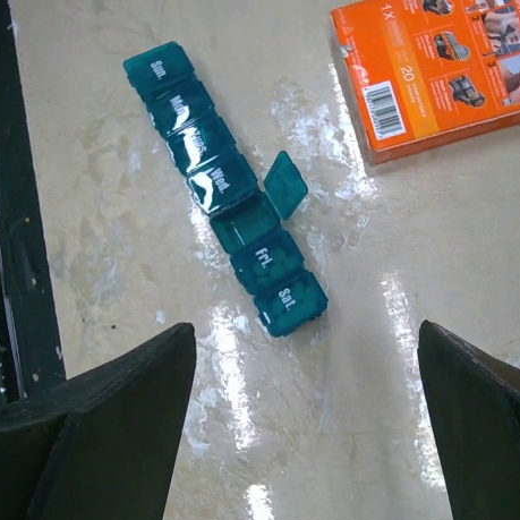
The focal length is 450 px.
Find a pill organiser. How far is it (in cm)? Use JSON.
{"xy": [247, 214], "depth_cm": 27.3}
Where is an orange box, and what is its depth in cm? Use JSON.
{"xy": [438, 73], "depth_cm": 27.0}
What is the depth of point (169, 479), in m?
0.123
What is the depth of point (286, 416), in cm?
27.8
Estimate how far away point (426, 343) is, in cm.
14.1
